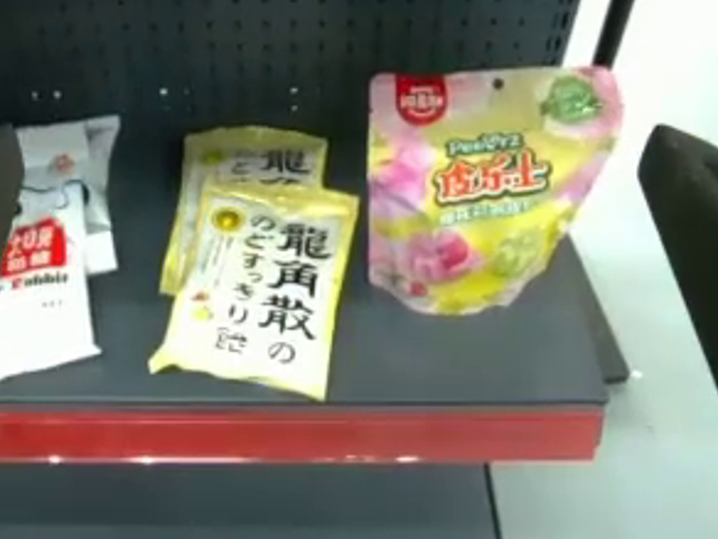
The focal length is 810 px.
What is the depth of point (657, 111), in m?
1.548
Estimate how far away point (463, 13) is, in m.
0.708
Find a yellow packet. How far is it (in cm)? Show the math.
Location: (254, 308)
Edge pixels: (194, 272), (336, 298)
Size in pixels = sqrt((336 - 194)^2 + (298 - 272)^2) = 144 px
Real size ≈ 11.5 cm
Depth = focal length * real size / size in pixels = 810 * 11.5 / 144 = 64.7 cm
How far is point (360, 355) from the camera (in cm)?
61.8
